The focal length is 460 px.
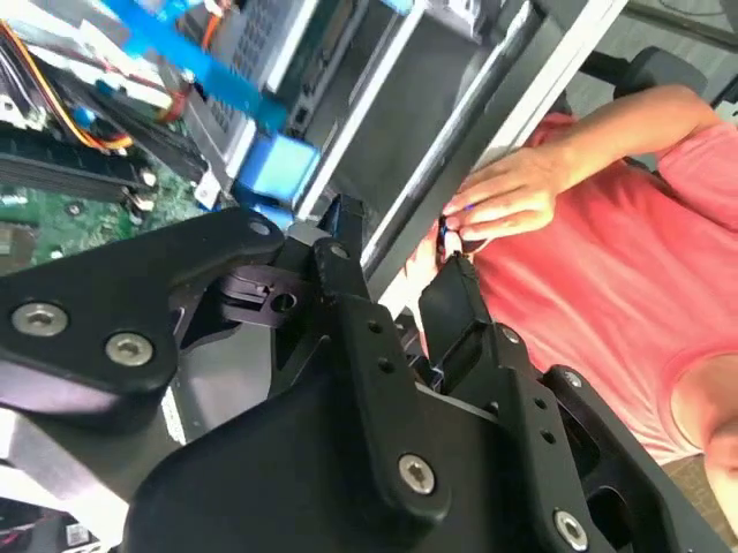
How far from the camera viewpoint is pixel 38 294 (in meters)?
0.064

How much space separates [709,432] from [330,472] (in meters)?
0.667

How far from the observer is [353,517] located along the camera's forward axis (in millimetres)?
61

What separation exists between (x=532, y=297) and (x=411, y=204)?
55.6 cm

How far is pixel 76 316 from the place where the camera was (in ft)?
0.209

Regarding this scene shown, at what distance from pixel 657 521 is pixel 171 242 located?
0.340 feet

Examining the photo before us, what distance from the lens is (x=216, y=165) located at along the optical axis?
210 millimetres

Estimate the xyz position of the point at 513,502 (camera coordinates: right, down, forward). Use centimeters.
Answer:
(2.3, 3.6, 7.1)

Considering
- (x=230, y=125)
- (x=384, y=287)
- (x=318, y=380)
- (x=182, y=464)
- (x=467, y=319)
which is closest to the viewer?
(x=182, y=464)

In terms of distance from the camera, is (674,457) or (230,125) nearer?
(230,125)

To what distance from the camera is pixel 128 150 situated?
0.951 ft

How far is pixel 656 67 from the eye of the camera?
63.6 cm

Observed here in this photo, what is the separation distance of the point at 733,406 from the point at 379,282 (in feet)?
1.729

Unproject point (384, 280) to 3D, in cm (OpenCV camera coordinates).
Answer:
(1.0, 0.3, 25.5)

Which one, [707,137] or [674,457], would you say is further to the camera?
[674,457]

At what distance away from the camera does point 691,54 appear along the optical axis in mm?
2029

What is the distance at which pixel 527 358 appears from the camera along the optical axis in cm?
11.5

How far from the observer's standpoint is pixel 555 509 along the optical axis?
6.7 centimetres

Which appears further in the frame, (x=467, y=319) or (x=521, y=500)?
(x=467, y=319)

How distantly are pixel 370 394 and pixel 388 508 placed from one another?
0.018 meters

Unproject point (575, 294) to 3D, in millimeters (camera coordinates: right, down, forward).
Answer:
(310, 30, 675)

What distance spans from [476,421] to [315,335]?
36mm

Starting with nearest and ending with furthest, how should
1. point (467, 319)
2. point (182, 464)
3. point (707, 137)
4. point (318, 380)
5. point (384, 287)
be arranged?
point (182, 464) → point (318, 380) → point (467, 319) → point (384, 287) → point (707, 137)
